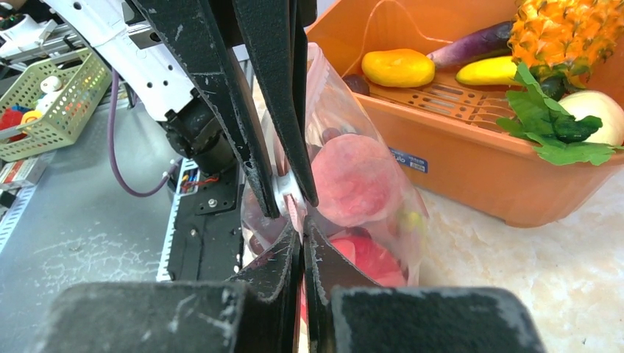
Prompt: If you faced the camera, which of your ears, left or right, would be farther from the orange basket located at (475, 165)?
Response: Right.

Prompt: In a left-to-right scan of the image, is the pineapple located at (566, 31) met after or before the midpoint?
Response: After.

